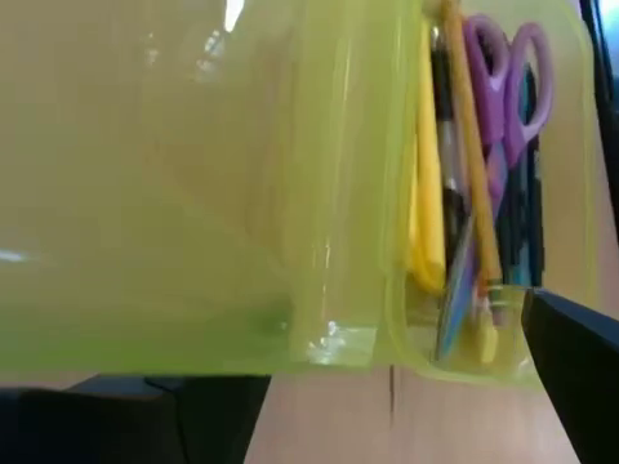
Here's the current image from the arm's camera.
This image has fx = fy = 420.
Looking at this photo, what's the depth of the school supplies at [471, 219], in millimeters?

155 mm

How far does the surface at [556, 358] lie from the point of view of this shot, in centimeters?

8.5 cm

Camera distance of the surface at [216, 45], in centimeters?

16.6 cm

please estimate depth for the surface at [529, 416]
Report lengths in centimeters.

22.1 cm

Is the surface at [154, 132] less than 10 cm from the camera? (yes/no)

no

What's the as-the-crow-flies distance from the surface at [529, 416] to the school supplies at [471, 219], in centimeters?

14.1 cm

